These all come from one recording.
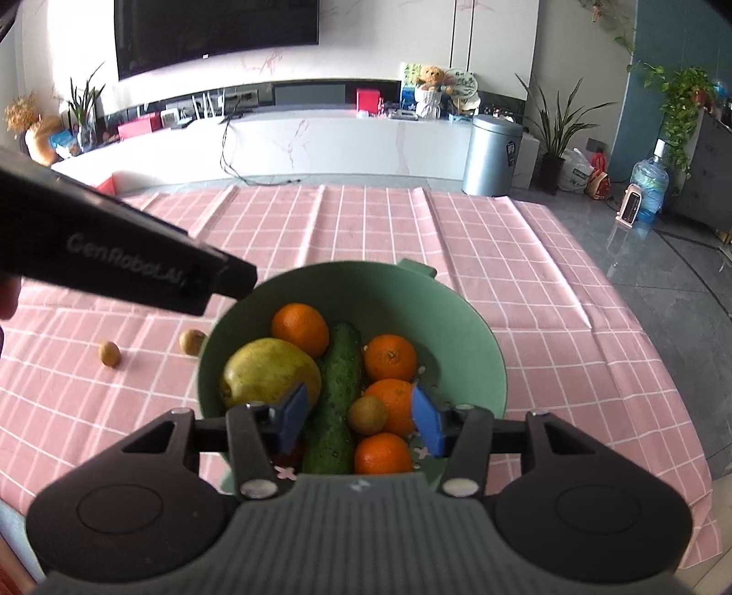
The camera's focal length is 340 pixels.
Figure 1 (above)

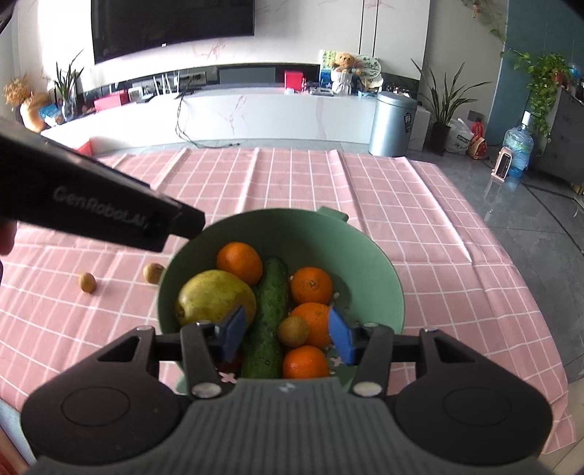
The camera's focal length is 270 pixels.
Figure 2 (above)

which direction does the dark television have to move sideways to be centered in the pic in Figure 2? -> right
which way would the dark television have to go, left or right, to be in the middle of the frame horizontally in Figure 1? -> right
